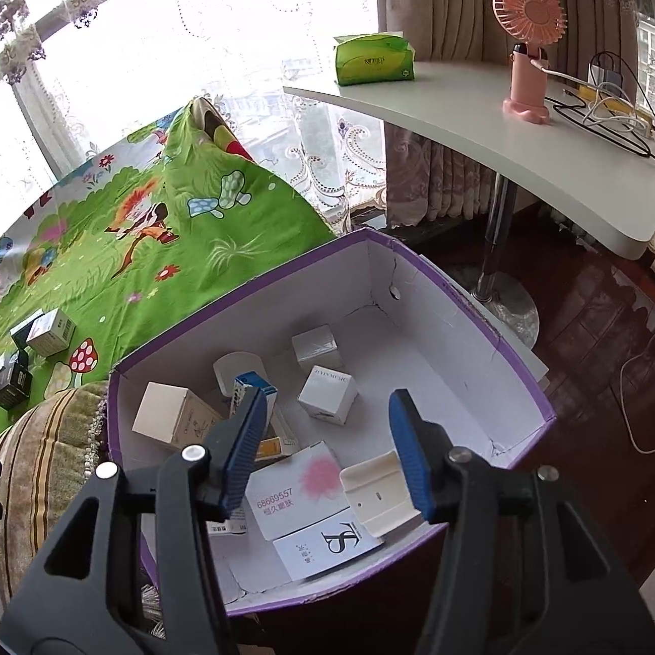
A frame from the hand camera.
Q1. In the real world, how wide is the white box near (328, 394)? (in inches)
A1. 1.9 in

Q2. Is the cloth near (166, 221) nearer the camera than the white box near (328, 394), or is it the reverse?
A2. the white box

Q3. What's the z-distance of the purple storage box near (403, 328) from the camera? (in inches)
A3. 13.5 in

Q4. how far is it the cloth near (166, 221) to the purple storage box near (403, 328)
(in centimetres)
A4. 38.4 cm

